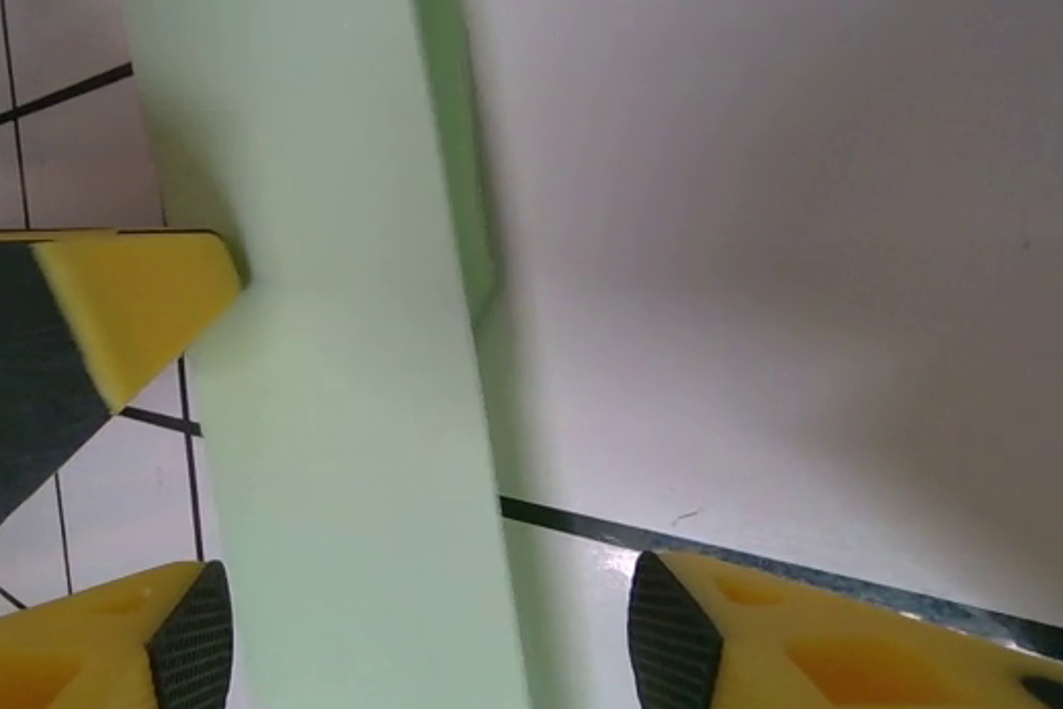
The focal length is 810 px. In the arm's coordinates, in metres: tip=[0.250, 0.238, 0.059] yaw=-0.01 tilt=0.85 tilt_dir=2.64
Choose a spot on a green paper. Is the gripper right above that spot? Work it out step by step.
Green paper: pixel (293, 13)
Spot straight below the gripper: (648, 492)
Gap right in the image: about -0.082 m
Gap up in the image: about 0.088 m
Image right, in the arm's axes = (cos(yaw), sin(yaw)) = (cos(-0.01), sin(-0.01)) = (1.000, -0.010)
Image up, in the arm's axes = (-sin(yaw), cos(yaw)) = (0.010, 1.000)
Move = gap right * image right + gap up * image up = -0.082 * (1.000, -0.010) + 0.088 * (0.010, 1.000) = (-0.081, 0.089) m
New position = tip + move = (0.250, 0.238) + (-0.081, 0.089) = (0.169, 0.327) m
Length of the move = sqrt((-0.081)^2 + 0.089^2) = 0.120 m
Lined up (within 0.02 m)? 0.120 >= 0.02, so no
